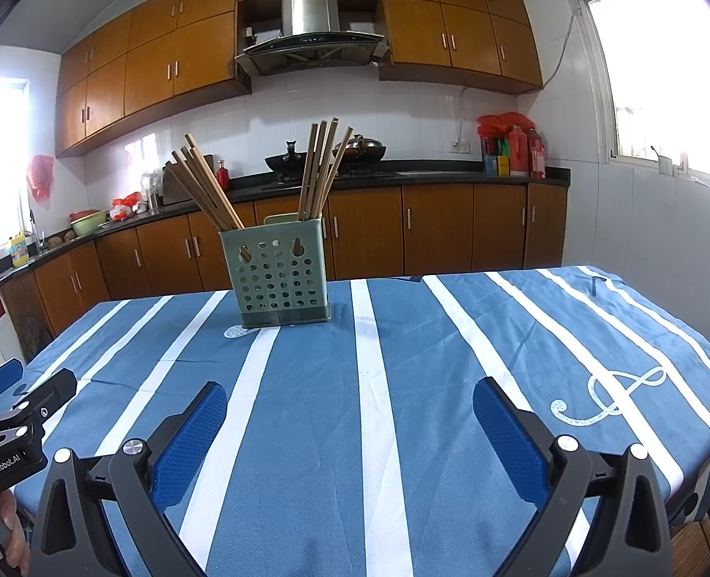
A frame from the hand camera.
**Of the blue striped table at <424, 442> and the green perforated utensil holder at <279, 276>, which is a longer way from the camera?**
The green perforated utensil holder sits farther back.

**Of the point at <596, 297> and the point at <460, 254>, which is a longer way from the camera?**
The point at <460, 254> sits farther back.

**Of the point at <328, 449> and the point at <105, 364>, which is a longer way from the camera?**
The point at <105, 364> sits farther back.

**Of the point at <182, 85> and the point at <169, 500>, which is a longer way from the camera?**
The point at <182, 85> sits farther back.

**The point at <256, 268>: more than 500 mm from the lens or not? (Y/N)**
N

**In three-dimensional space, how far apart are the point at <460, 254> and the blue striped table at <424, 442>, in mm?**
approx 1518 mm

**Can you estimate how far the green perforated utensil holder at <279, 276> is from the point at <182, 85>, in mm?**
Looks like 1731 mm.

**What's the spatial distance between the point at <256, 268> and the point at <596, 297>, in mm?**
approx 560 mm

